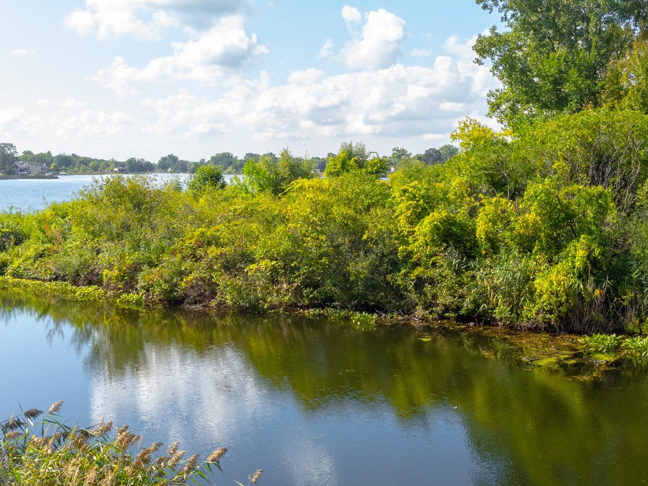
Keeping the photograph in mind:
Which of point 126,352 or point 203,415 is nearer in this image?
point 203,415

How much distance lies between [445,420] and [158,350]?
6997mm

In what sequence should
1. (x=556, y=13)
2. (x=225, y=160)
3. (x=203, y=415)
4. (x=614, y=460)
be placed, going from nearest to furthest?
(x=614, y=460)
(x=203, y=415)
(x=556, y=13)
(x=225, y=160)

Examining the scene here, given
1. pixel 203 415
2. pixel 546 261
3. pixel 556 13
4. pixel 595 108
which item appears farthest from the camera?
pixel 556 13

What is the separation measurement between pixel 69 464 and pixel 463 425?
18.1 feet

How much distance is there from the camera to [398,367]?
11966 millimetres

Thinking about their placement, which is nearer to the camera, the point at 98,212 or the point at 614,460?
the point at 614,460

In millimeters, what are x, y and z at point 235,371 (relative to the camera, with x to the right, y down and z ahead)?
(-1663, 2455, 12091)

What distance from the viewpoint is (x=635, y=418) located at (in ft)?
29.3

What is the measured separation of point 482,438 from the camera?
28.2 ft

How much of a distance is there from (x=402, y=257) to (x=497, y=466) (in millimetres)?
8581

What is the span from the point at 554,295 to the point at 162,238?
485 inches

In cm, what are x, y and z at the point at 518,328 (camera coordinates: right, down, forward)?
(444, 195, 1397)

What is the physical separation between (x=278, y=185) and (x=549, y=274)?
18.3 meters

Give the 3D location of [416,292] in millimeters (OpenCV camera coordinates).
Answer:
(2351, 1246, 15631)

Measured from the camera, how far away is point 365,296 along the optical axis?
1657 centimetres

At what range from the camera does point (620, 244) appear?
13511 mm

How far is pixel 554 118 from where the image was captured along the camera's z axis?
1880 centimetres

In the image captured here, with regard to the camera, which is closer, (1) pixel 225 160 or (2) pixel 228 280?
(2) pixel 228 280

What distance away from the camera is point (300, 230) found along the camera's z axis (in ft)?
56.0

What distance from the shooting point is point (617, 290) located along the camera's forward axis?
1313cm

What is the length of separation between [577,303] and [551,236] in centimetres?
156

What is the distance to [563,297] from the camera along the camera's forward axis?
41.8ft
